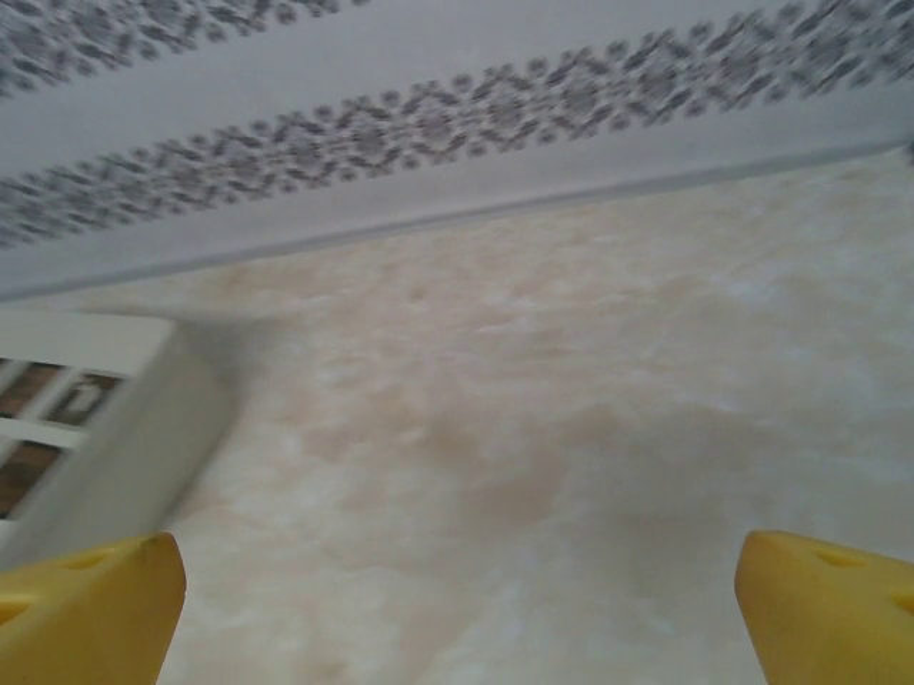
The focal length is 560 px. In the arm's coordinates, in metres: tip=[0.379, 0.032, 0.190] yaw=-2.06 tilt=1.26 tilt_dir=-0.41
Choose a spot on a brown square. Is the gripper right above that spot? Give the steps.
Brown square: pixel (30, 460)
Spot straight below the gripper: below the picture
Offset right in the picture ≈ -0.239 m
Offset up in the picture ≈ 0.119 m
Picture right, in the arm's axes = (cos(yaw), sin(yaw)) = (cos(-2.06), sin(-2.06)) = (-0.470, -0.883)
Picture up, in the arm's axes = (-sin(yaw), cos(yaw)) = (0.883, -0.470)
Move = offset right × picture right + offset up × picture up = -0.239 × (-0.470, -0.883) + 0.119 × (0.883, -0.470) = (0.217, 0.155) m
Target = tip + move = (0.379, 0.032) + (0.217, 0.155) = (0.596, 0.187) m
Length of the move = √(0.217² + 0.155²) = 0.267 m
Lined up (within 0.02 m)? 0.267 ≥ 0.02, so no
